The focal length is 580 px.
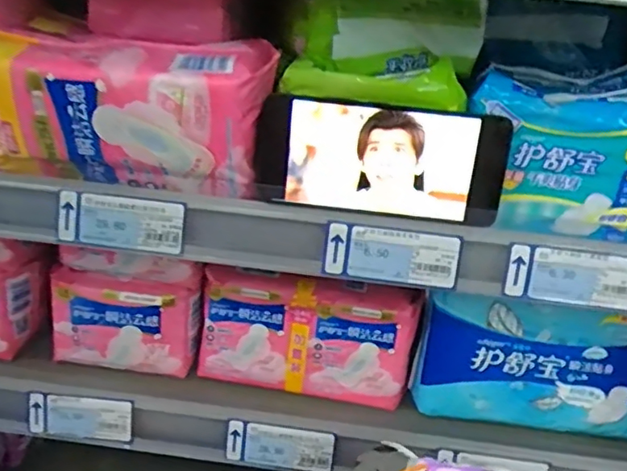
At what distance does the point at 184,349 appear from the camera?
55.3 centimetres

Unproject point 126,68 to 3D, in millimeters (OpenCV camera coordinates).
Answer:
(-125, -112, 382)

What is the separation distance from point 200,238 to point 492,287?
0.697 feet

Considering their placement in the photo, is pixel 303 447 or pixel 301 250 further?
pixel 303 447

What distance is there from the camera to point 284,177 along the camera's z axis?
407 millimetres

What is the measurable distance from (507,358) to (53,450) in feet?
1.865

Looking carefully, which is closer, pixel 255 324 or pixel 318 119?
pixel 318 119

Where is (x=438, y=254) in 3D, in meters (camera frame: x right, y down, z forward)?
(0.088, 0.014, 0.407)

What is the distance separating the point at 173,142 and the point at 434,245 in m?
0.194

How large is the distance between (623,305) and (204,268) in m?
0.343

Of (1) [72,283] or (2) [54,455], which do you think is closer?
(1) [72,283]

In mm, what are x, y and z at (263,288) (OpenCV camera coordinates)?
(-45, 48, 521)

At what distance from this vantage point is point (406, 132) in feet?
1.281

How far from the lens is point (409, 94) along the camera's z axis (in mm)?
388

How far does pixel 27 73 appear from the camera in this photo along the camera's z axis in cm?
37.2

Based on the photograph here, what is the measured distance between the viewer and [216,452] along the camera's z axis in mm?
516

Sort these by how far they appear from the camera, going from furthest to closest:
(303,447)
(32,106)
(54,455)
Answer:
(54,455)
(303,447)
(32,106)

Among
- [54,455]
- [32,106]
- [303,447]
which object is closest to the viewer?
[32,106]

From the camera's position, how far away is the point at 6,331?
553mm

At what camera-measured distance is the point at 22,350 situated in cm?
58.9

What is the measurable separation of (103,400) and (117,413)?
0.66 inches

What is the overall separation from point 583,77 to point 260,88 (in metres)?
0.292

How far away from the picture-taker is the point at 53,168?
16.50 inches
